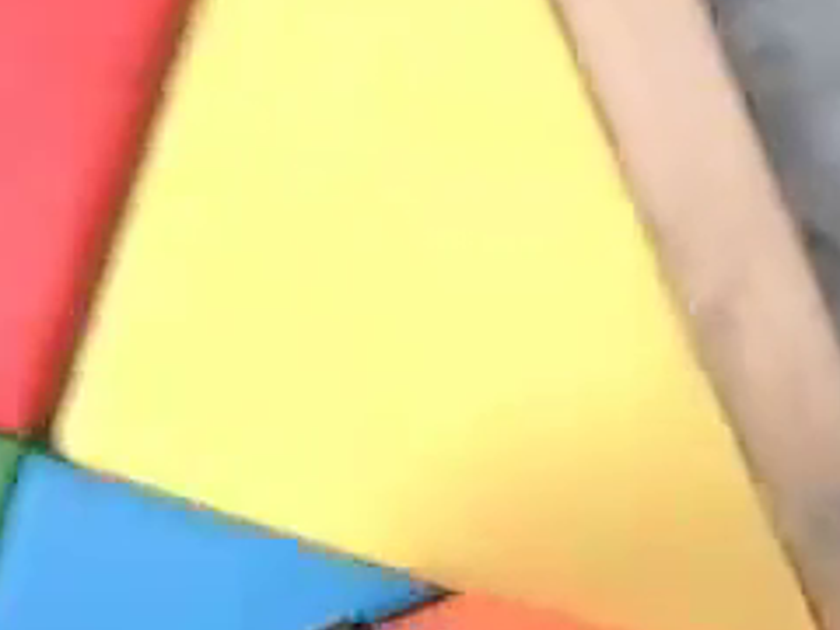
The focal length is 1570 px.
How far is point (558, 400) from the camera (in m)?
0.124
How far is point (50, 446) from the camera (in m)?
0.124
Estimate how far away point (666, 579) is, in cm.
12.8
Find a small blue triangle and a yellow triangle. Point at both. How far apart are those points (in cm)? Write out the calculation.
Small blue triangle: pixel (134, 600), depth ≈ 12.6 cm
Yellow triangle: pixel (390, 337), depth ≈ 12.2 cm
Difference across the image ≈ 2.9 cm
Depth difference = 12.6 − 12.2 = 0.4 cm
Total distance = √(difference across the image² + depth difference²) = √(2.9² + 0.4²) = 2.9 cm
